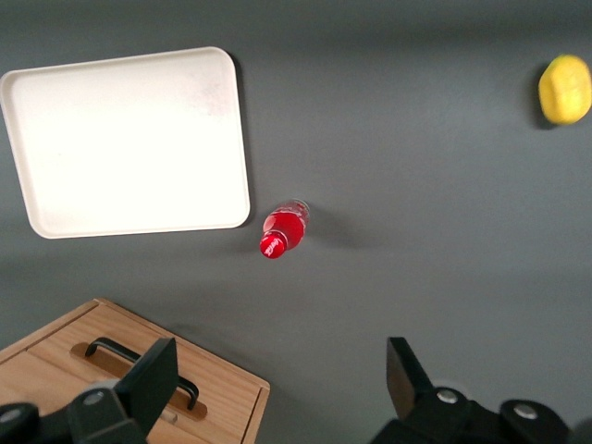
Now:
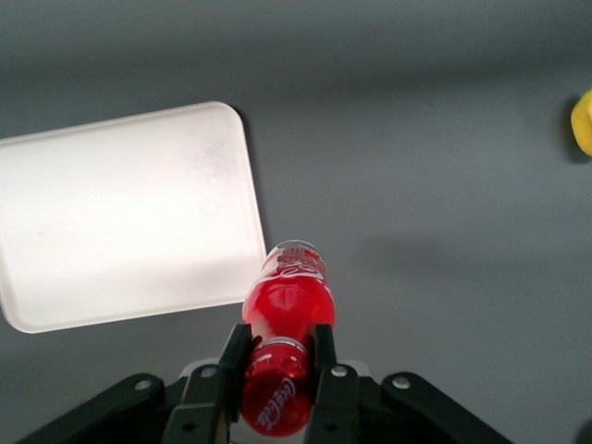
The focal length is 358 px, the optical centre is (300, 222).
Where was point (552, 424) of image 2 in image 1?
[492, 366]
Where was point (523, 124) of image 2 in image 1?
[493, 87]
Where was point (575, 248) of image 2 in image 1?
[531, 209]
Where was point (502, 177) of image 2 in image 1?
[468, 136]
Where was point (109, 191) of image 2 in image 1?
[118, 121]
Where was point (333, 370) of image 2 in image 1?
on the gripper
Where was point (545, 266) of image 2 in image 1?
[500, 223]
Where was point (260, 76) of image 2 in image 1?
[254, 26]
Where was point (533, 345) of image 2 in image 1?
[482, 294]
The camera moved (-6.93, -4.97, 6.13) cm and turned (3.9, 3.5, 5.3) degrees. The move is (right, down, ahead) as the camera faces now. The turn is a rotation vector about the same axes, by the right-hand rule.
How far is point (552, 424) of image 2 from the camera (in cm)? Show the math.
In image 1: (492, 366)
Lens distortion: small
With the camera's turn undone = (492, 366) rotated by (-3.9, -3.5, -5.3) degrees = (483, 372)
Parallax in x = 483 − 552 = -69 px
Pixels from centre = 483 − 300 = 183 px
Depth = (focal length × move right − pixels from centre × move ahead) / parallax = (358 × (-6.93) − 183 × 6.13) / (-69) = (-2480.94 − 1121.79) / (-69) = -3602.73 / (-69) = 52.2 cm
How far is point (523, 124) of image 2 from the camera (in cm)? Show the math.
In image 1: (493, 87)
Lens distortion: small
With the camera's turn undone = (493, 87) rotated by (-3.9, -3.5, -5.3) degrees = (450, 102)
Parallax in x = 450 − 523 = -73 px
Pixels from centre = 450 − 300 = 150 px
Depth = (focal length × move right − pixels from centre × move ahead) / parallax = (358 × (-6.93) − 150 × 6.13) / (-73) = (-2480.94 − 919.5) / (-73) = -3400.44 / (-73) = 46.6 cm
